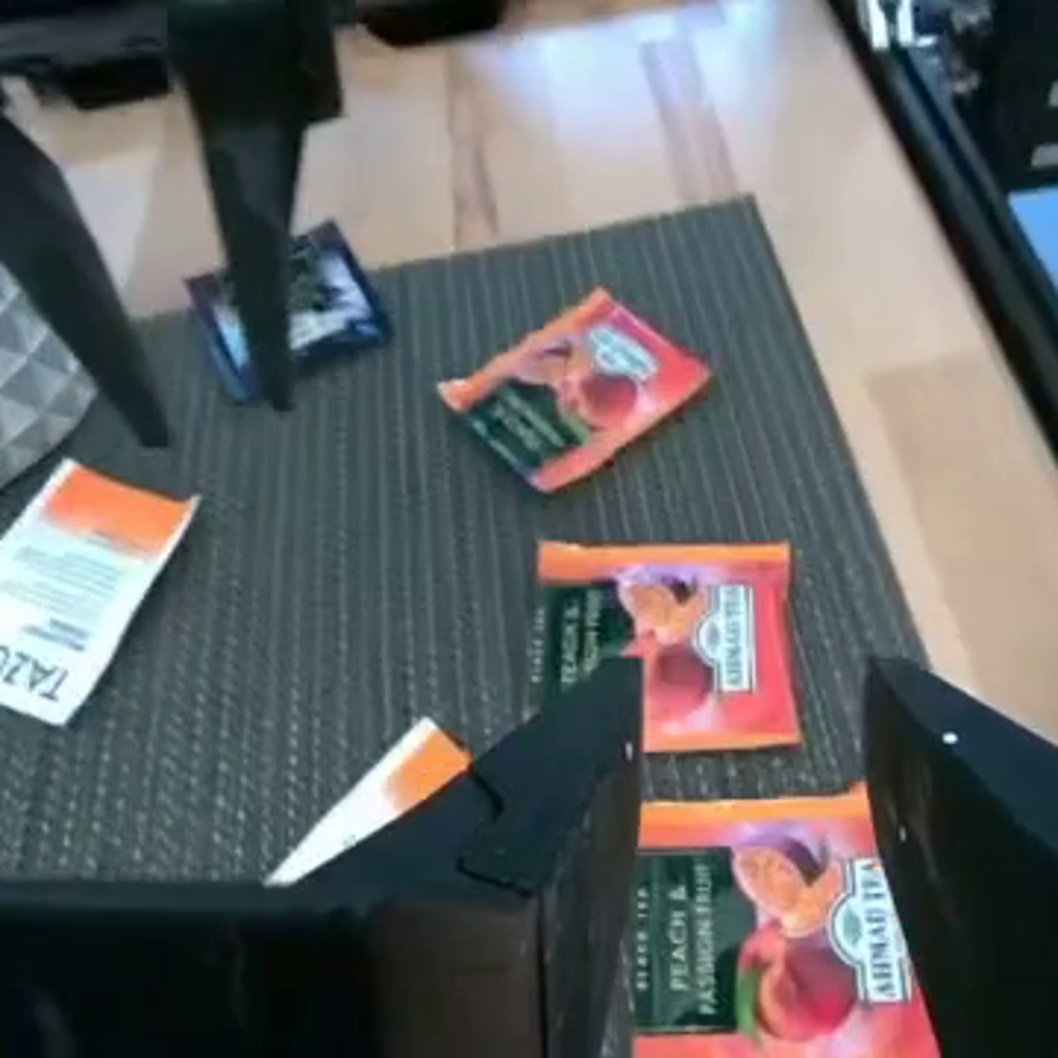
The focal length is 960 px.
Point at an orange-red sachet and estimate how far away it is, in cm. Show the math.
Location: (595, 377)
Edges: (490, 443), (666, 338)
Size in the image = sqrt((666 - 490)^2 + (443 - 338)^2) = 205 px
Physical size ≈ 7.6 cm
Distance from the camera = focal length * physical size / size in the image = 960 * 7.6 / 205 = 35.6 cm
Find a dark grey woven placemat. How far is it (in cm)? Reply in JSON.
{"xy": [327, 630], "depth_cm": 30.5}
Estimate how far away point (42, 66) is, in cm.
19.1
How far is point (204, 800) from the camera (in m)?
0.278
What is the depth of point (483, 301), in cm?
38.0
